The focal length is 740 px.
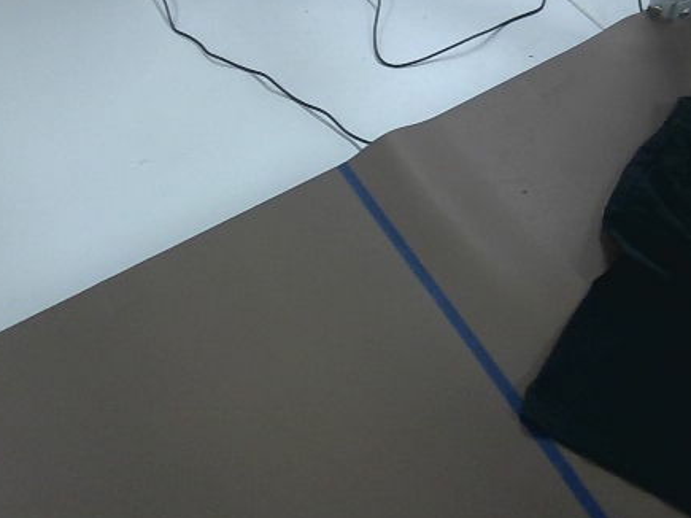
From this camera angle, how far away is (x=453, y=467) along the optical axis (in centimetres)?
52.6

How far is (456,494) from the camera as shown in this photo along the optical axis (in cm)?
51.6

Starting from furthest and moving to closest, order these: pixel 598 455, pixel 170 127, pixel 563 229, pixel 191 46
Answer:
pixel 191 46, pixel 170 127, pixel 563 229, pixel 598 455

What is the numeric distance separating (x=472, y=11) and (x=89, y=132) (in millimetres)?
487

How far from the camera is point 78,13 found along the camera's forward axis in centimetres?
96.0

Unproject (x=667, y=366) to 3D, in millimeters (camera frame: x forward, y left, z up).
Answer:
(548, -239, -80)

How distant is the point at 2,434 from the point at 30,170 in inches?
14.23

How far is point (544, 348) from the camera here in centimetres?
56.8

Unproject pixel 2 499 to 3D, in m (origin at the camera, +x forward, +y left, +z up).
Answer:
(0.536, 0.243, -0.171)

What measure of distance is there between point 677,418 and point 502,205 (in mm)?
218

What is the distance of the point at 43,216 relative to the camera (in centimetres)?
79.1

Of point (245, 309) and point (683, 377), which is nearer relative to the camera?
point (683, 377)

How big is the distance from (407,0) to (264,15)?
18.4cm

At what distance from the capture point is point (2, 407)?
572mm

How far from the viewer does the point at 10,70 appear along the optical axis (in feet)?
2.986

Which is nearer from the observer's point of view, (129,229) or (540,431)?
(540,431)

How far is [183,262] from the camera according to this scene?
2.062 ft

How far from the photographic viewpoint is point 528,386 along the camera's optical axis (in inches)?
21.70

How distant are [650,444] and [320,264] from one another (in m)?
0.284

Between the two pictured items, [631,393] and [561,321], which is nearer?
[631,393]

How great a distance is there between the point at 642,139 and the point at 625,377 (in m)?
0.237

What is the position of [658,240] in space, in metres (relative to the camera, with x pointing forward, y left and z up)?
(0.592, -0.253, 0.015)

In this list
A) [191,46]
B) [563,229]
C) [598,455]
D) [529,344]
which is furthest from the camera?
[191,46]
